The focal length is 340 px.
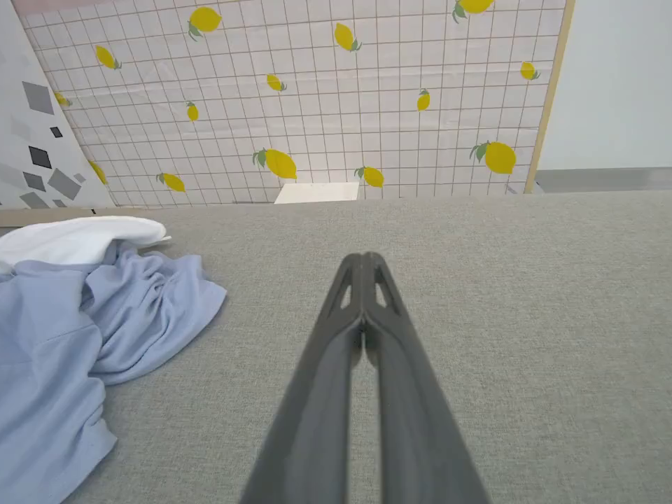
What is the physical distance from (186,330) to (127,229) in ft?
0.370

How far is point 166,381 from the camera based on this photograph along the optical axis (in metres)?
0.252

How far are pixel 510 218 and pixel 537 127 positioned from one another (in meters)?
0.589

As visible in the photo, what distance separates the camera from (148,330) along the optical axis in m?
0.264

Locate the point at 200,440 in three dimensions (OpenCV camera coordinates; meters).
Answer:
(-0.084, 0.118, 0.218)

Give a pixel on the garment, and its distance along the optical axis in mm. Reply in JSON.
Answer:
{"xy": [22, 351], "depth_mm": 232}

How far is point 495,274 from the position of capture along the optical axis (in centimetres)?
30.1

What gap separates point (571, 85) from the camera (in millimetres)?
896

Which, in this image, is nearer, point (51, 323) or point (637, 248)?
point (51, 323)

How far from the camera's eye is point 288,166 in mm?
956

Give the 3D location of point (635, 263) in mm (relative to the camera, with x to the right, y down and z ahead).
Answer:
(273, 11, 294)

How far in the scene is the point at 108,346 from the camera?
24.6 cm

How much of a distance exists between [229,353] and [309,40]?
2.418 feet

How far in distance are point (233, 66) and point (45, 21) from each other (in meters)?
0.459

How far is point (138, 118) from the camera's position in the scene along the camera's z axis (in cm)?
91.5

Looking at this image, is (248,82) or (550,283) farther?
(248,82)

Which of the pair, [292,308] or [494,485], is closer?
[494,485]

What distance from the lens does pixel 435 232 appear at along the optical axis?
1.193ft
